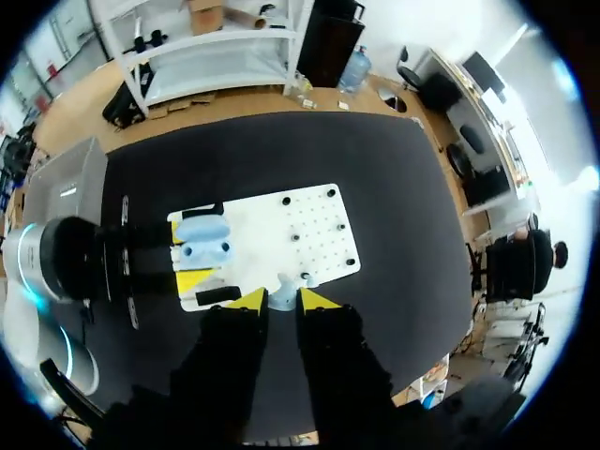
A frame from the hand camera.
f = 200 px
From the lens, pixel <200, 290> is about 10.4 inches away.
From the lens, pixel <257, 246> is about 11.7 inches away.
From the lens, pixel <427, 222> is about 14.6 inches away.
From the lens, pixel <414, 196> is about 15.0 inches away.
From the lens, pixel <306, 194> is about 13.0 inches away.
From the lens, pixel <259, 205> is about 12.3 inches away.
